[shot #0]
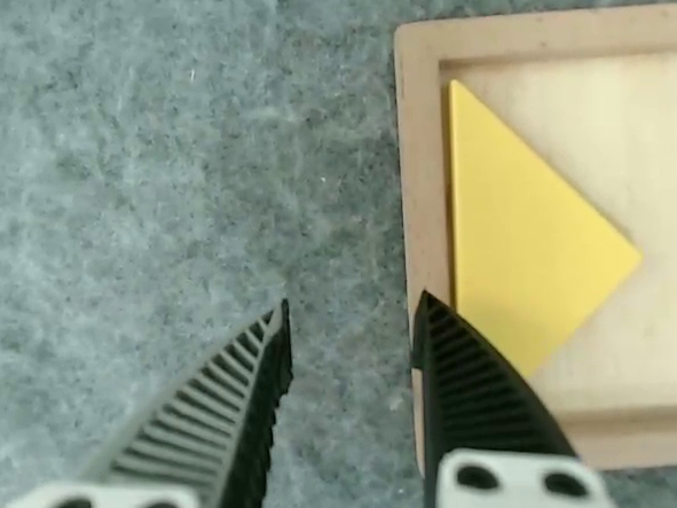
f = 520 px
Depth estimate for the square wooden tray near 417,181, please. Approximately 134mm.
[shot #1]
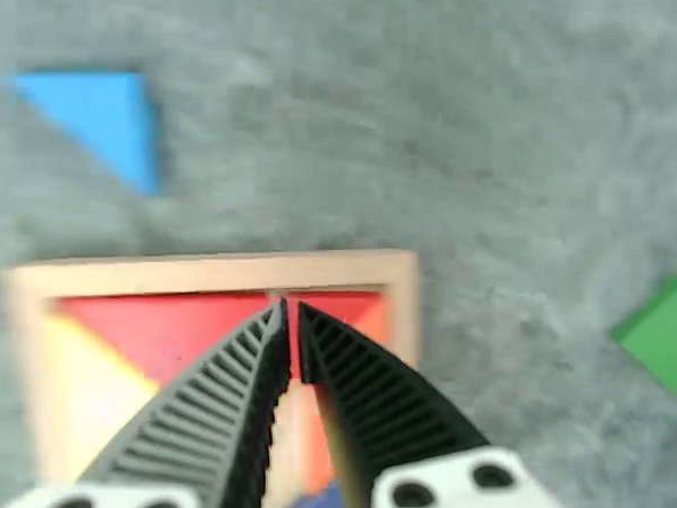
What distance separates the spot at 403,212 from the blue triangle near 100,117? Approximately 95mm.
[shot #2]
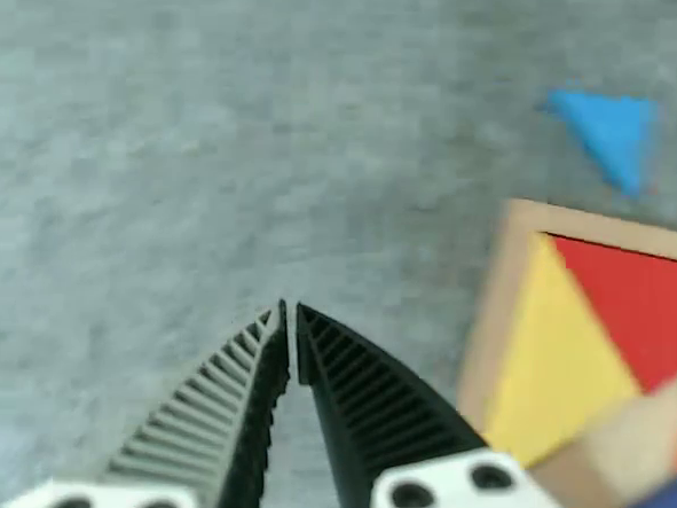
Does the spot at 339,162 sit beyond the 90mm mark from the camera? Yes.
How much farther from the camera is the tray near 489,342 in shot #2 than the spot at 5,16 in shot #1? 46mm.
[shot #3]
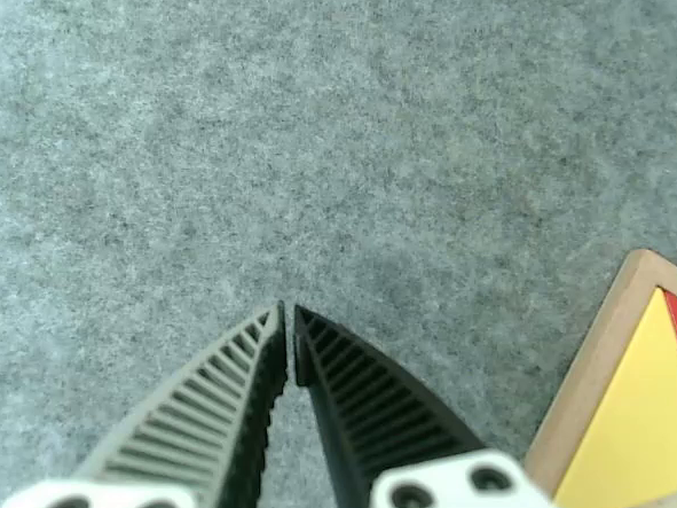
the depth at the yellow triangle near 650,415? Approximately 179mm.
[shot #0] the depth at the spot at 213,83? Approximately 140mm.
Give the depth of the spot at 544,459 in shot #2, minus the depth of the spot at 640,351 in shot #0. 44mm.
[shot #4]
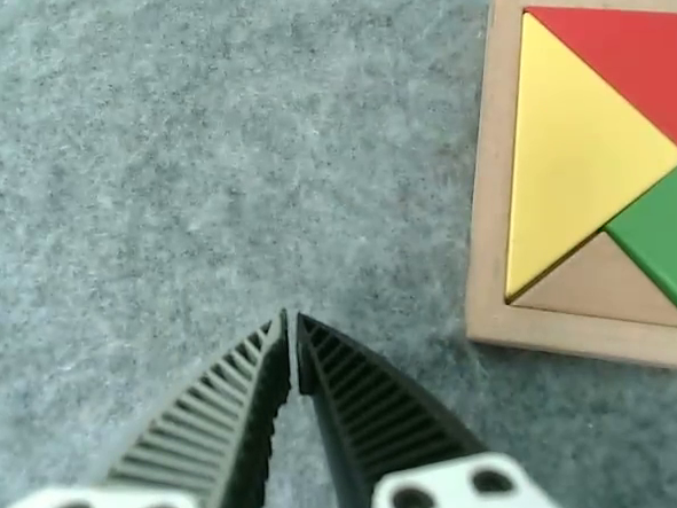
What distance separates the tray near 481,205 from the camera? Approximately 156mm.
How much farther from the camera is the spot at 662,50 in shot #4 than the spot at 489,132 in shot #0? 32mm.
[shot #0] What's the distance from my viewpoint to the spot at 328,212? Approximately 143mm.
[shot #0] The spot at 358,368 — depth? Approximately 148mm.
